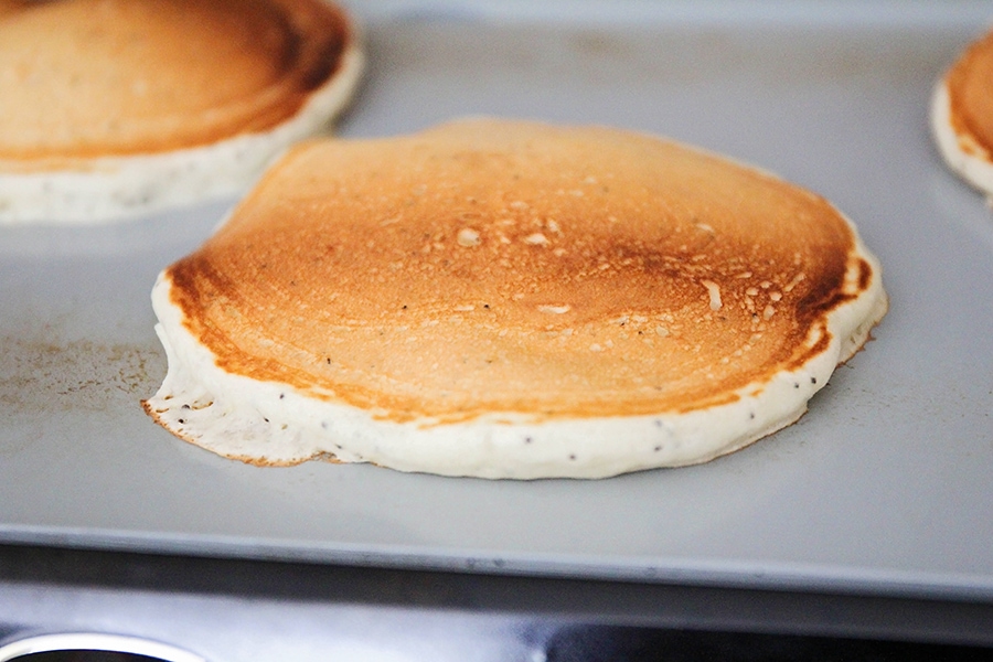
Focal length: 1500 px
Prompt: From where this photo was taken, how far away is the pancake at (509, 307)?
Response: 9.7 in

